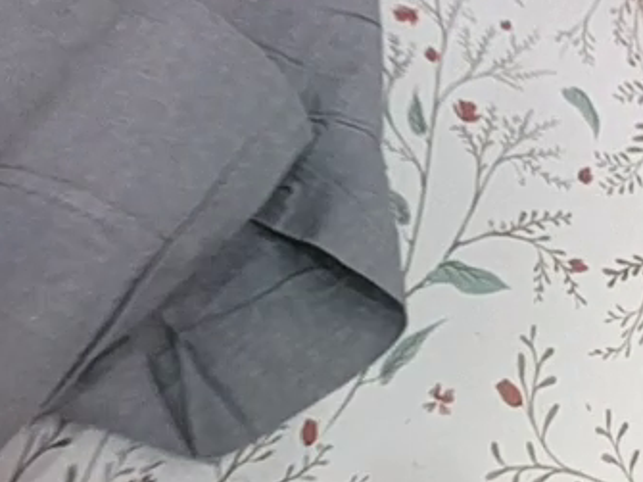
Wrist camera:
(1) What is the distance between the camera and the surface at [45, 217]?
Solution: Its depth is about 16.9 cm.
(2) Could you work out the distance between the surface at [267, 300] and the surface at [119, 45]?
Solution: I get 9.7 cm.
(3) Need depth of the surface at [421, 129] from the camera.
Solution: 25.6 cm, roughly.
